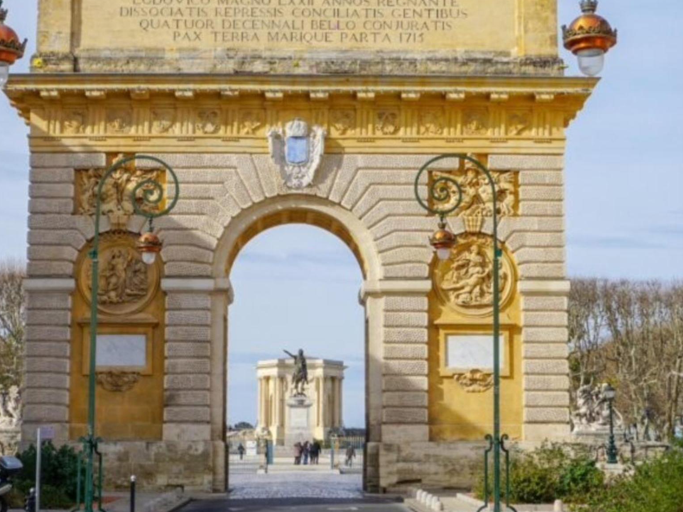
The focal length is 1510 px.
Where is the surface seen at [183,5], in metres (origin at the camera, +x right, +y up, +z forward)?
(-4.13, 6.52, 39.28)

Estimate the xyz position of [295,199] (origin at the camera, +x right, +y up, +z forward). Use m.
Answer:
(-1.18, 1.44, 38.72)

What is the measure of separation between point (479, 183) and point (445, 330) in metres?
3.88

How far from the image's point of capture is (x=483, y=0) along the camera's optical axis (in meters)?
39.5

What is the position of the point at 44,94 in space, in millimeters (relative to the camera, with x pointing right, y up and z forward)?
(-7476, 4061, 37976)

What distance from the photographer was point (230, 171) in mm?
38656

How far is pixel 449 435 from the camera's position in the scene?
125ft

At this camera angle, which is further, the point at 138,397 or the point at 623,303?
the point at 623,303

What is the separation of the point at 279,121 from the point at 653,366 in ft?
109

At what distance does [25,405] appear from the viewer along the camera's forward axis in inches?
1491

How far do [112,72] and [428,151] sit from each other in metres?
8.27

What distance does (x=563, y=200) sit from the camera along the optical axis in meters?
38.8

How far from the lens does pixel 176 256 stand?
38496mm

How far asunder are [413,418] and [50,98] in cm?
1219

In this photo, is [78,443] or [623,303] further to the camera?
[623,303]

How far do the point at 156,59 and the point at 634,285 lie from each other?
36089mm

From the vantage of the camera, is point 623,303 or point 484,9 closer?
point 484,9

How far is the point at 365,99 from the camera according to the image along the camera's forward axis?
126 ft

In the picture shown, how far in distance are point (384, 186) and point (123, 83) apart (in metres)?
7.11

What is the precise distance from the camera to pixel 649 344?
221 feet

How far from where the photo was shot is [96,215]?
91.5 ft
